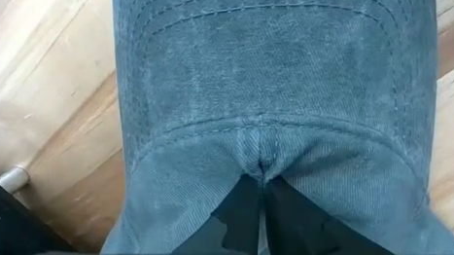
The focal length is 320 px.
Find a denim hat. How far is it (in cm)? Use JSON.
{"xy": [274, 86], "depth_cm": 10.5}
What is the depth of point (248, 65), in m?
0.105
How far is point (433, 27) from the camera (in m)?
0.128
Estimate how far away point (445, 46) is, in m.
0.137
